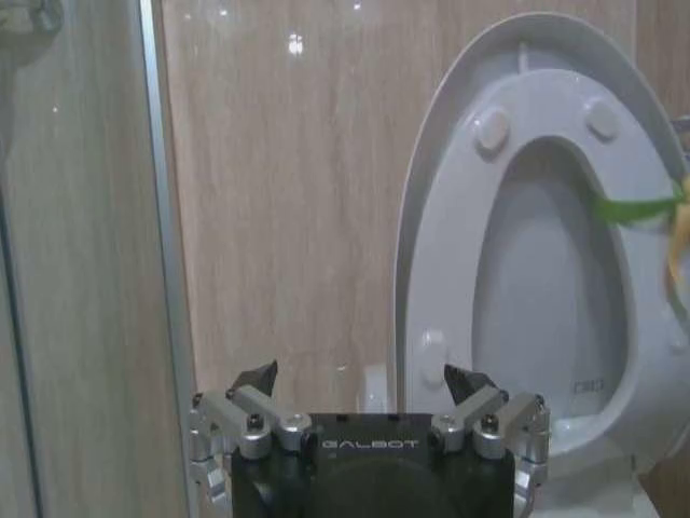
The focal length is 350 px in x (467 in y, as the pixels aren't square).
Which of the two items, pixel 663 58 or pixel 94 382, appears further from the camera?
pixel 663 58

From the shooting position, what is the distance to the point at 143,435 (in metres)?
0.735

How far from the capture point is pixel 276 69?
78.4 centimetres

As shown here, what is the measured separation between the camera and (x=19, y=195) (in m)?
0.739

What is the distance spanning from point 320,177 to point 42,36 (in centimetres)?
60.6

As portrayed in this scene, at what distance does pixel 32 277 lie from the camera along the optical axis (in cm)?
74.9

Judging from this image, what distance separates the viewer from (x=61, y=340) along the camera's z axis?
73.3 centimetres

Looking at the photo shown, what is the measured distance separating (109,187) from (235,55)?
0.342 meters

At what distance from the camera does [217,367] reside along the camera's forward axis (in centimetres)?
81.1

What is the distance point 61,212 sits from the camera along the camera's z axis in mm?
742

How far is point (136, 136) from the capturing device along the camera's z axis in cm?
72.8

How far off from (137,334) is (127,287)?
0.076 metres

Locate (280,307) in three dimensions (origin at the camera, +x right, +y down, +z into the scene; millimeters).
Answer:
(-158, 71, 808)

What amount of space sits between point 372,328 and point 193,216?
45.2 centimetres

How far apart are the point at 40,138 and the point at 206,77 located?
0.351 meters

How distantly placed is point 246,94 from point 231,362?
0.458 metres

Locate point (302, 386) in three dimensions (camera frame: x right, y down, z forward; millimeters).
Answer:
(-111, 213, 823)

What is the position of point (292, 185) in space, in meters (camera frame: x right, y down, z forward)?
(-0.129, -0.136, 0.792)

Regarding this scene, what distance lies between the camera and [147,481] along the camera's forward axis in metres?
0.739

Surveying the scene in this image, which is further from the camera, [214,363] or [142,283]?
[214,363]
